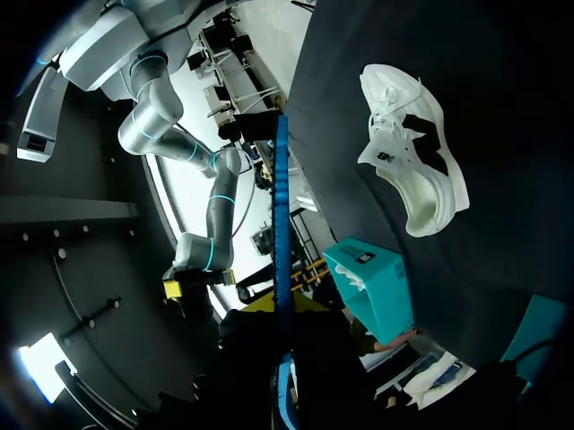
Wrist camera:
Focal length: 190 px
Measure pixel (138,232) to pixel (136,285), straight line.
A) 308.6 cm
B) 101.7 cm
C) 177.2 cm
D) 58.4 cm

B)

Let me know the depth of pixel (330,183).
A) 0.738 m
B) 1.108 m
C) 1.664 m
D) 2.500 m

A)

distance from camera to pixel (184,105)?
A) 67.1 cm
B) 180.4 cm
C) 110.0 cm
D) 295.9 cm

D)

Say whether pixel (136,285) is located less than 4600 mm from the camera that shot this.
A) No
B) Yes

B)

